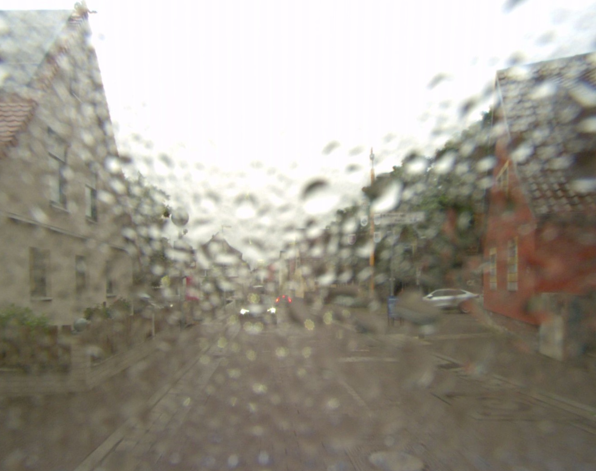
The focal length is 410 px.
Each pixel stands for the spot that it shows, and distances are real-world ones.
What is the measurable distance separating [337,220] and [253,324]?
19655 millimetres

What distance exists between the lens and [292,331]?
1758 centimetres

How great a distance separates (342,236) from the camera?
3656cm

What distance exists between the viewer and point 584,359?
7.68 metres

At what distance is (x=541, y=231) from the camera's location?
903 centimetres

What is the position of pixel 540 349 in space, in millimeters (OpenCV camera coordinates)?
(5183, 2517, 9077)

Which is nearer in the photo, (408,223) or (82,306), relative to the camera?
(82,306)

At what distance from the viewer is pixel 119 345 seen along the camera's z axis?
7036 millimetres

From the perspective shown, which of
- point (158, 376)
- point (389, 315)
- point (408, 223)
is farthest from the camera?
point (389, 315)

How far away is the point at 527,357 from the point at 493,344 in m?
2.20

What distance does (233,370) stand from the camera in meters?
8.35

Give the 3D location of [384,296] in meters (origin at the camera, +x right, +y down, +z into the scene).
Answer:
(10.25, 7.59, 50.17)

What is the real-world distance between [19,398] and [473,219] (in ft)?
101

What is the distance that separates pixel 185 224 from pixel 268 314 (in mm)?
7430

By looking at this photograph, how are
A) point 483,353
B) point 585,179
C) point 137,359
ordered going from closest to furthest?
point 137,359, point 585,179, point 483,353

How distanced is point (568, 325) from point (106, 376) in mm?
8323

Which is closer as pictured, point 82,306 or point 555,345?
point 555,345

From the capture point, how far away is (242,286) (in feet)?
179

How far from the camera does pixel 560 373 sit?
808cm

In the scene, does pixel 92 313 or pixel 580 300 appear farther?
pixel 92 313

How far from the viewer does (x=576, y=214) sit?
8902 millimetres

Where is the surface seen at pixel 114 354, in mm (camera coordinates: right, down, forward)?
(-3346, 2140, 6881)

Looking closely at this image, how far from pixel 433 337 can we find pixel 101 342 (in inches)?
448
